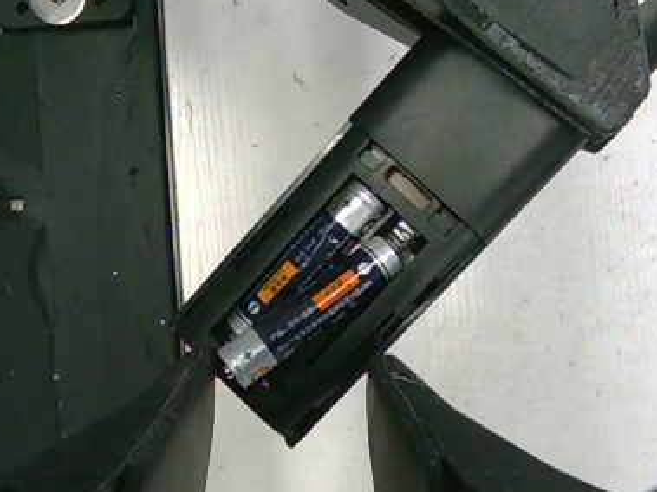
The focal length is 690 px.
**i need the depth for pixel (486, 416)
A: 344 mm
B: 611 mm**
A

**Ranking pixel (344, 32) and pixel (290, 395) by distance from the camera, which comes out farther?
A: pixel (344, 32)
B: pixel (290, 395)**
A

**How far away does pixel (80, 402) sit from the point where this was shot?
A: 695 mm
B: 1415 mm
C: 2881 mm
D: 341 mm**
D

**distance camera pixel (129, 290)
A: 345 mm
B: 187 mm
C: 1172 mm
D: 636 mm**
A

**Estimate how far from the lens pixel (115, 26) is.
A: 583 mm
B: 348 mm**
B

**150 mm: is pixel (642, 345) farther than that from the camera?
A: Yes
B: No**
A

